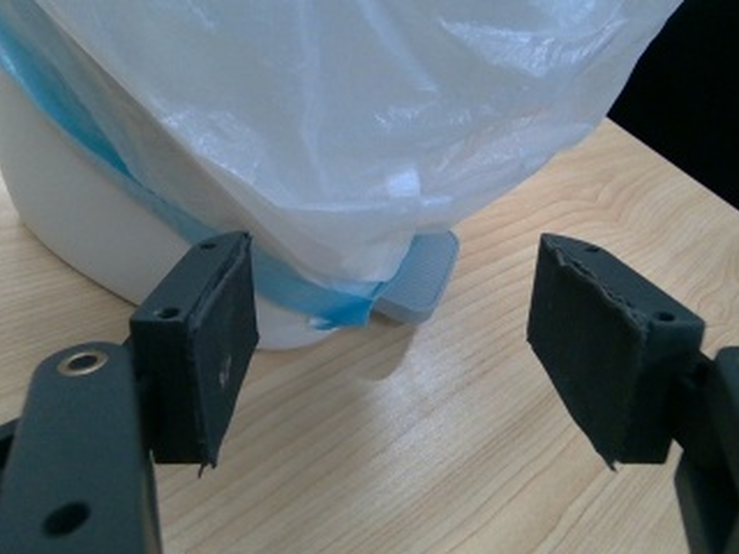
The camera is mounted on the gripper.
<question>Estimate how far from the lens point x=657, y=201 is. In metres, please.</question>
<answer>In camera coordinates, point x=657, y=201 has a depth of 0.451m.</answer>
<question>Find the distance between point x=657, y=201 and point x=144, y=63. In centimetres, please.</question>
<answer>The distance of point x=657, y=201 from point x=144, y=63 is about 46.8cm.</answer>
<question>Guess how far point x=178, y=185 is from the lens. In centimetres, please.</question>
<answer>The depth of point x=178, y=185 is 14.2cm.</answer>
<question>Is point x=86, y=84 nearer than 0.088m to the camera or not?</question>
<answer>no</answer>
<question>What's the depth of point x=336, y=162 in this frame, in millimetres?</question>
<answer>Measured from the camera, point x=336, y=162 is 119mm away.</answer>
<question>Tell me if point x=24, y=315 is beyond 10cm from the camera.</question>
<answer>yes</answer>
